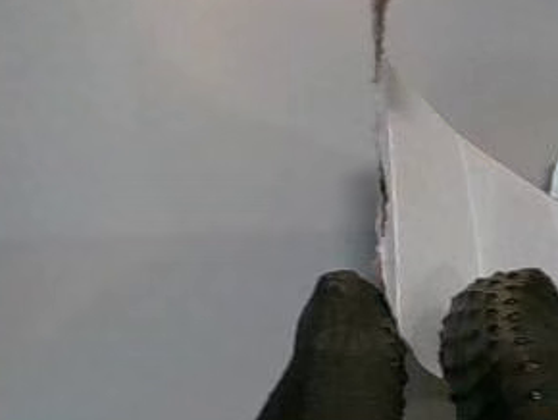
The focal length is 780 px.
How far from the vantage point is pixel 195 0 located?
0.239 m

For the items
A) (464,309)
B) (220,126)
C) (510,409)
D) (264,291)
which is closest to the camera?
(510,409)

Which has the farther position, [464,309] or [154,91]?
[154,91]

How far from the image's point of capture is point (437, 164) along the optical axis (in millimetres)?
151

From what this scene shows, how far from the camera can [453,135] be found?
0.530 ft

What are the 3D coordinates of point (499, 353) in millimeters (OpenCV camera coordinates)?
(22, 15, 76)

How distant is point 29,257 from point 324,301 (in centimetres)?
7.8

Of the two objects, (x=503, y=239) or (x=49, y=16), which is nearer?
(x=503, y=239)

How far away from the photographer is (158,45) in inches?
8.52

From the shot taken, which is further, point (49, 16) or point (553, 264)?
point (49, 16)

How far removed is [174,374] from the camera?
129mm

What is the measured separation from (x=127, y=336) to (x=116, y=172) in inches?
1.86

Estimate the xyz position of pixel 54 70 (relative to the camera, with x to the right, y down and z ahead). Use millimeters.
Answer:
(-56, -35, 206)

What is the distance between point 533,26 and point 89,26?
0.128 meters

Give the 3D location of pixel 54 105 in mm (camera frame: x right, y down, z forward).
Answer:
(-52, -24, 193)

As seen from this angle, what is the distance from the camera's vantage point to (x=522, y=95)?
200mm

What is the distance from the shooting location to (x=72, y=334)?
13.6 cm

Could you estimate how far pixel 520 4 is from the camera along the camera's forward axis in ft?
0.790

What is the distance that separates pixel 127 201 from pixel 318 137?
0.153ft

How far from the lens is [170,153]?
0.178 m

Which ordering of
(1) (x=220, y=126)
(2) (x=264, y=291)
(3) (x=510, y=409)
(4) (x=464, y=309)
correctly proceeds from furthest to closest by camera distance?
(1) (x=220, y=126) > (2) (x=264, y=291) > (4) (x=464, y=309) > (3) (x=510, y=409)
